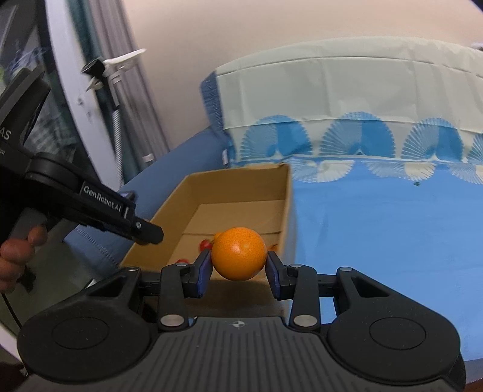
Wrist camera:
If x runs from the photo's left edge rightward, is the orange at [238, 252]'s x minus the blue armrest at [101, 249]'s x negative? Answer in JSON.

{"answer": "no"}

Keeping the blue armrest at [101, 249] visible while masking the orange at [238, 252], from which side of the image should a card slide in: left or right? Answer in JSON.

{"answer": "right"}

